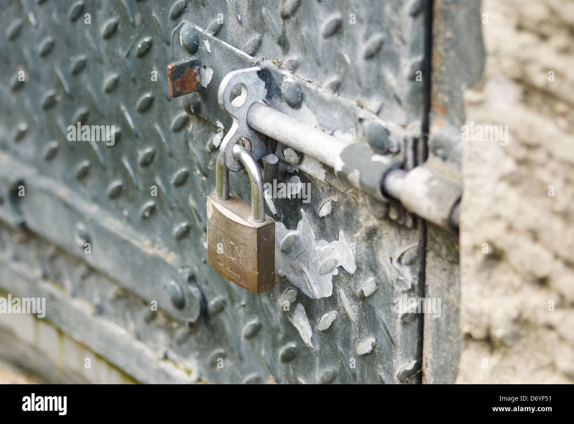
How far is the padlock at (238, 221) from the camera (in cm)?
69.6
